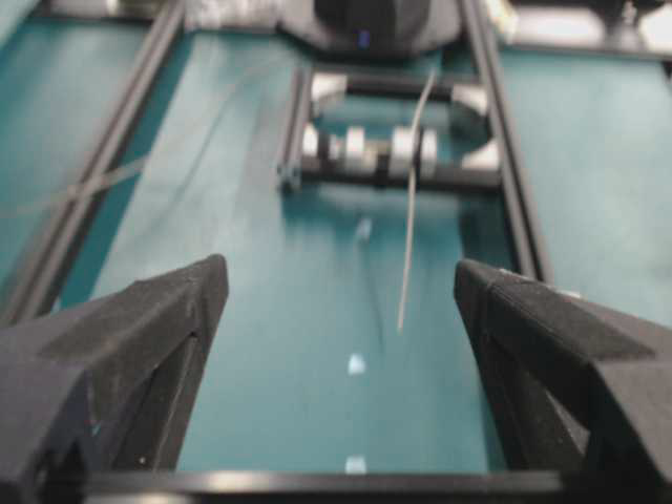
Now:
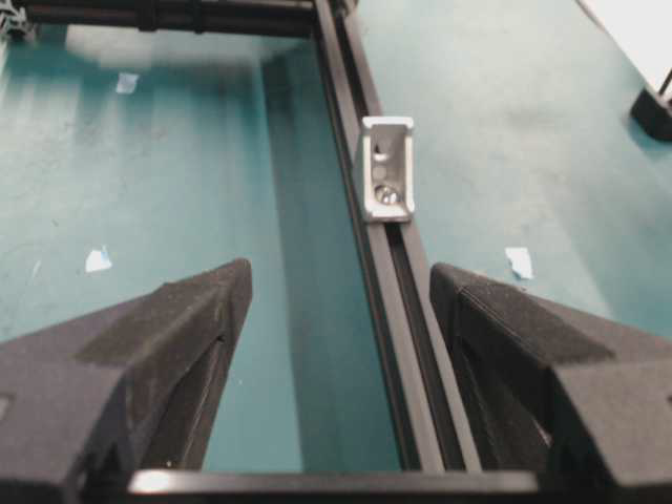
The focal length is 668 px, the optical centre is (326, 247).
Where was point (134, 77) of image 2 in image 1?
[369, 224]
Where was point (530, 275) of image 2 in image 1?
hidden
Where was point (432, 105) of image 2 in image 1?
[588, 255]
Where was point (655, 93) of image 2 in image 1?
out of view
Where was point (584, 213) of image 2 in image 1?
out of view
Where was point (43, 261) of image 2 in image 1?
[320, 364]
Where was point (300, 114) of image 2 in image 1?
[486, 260]
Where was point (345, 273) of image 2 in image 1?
hidden
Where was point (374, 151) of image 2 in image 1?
hidden
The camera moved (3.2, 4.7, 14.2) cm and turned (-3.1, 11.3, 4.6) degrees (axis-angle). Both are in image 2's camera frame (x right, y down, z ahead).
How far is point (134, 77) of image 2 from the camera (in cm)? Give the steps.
Same point in image 1: (369, 224)
Lens distortion: small
With the camera's turn undone = (369, 224) rotated by (3.1, -11.3, -4.6) degrees = (233, 189)
Shift in y = 189 − 77 = 112 px
Pixels from centre = 189 − 247 = -58 px
Depth = (focal length × move down − pixels from centre × move ahead) ÷ shift = (668 × 4.7 − (-58) × 14.2) ÷ 112 = (3139.6 − (-823.6)) ÷ 112 = 3963.2 ÷ 112 = 35.4 cm
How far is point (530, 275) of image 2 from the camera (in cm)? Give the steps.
Same point in image 1: hidden, so can't triangulate
Depth by eye ≈ 29.4 cm
